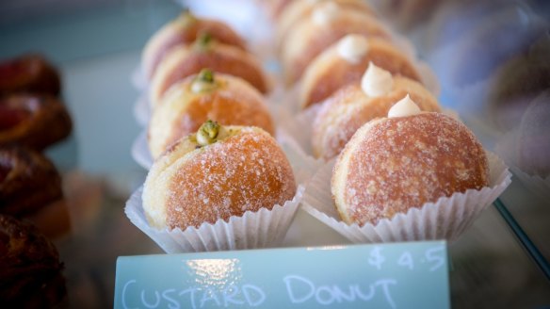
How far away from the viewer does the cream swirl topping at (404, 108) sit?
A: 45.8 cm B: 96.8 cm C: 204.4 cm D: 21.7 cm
A
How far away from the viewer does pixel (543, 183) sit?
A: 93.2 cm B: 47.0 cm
B
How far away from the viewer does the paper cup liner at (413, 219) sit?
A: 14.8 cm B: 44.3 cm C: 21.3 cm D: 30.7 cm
B
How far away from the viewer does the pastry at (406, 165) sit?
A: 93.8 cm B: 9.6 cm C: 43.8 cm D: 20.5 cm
C
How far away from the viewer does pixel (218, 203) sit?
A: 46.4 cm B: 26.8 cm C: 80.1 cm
A
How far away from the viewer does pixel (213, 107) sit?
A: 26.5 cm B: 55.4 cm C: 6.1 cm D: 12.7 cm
B
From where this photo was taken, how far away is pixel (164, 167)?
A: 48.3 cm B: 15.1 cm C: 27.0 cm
A
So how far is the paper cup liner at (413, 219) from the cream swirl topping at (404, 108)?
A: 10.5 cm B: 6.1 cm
B
